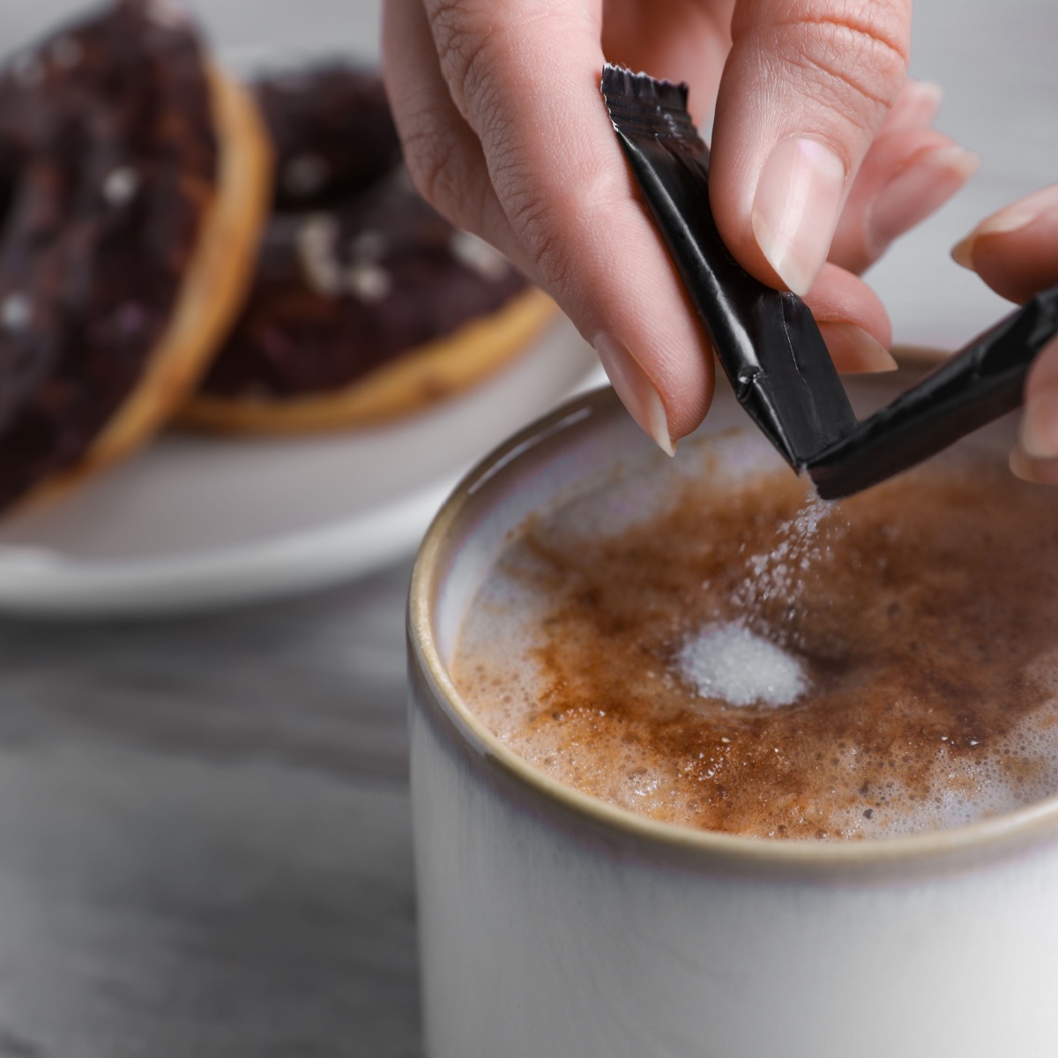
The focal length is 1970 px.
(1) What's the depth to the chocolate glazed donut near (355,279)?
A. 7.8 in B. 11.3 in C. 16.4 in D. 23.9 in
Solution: B
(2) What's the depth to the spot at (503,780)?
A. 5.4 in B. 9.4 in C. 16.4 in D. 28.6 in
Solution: A
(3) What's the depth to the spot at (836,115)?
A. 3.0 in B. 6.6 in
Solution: B
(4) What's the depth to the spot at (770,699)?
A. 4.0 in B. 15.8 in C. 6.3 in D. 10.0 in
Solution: C
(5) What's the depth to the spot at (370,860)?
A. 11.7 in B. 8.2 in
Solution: B
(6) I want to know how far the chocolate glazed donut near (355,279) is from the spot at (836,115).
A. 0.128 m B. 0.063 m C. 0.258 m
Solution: A
